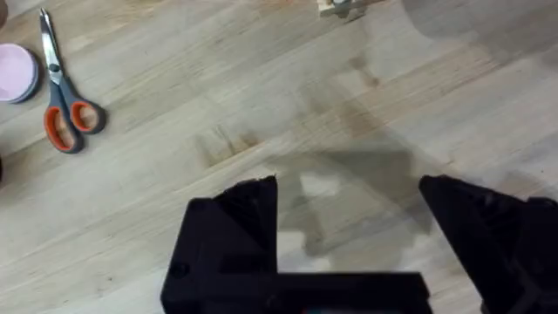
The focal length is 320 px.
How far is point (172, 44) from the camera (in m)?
0.425
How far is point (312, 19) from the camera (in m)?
0.407
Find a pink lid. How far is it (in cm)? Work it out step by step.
Position in the image: (17, 71)
Edge pixels: (18, 45), (18, 101)
Size in the image = 101 - 45 = 56 px
True size ~ 7.6 cm
Distance = focal length * true size / size in the image = 320 * 7.6 / 56 = 43.4 cm
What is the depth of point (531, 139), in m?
0.368
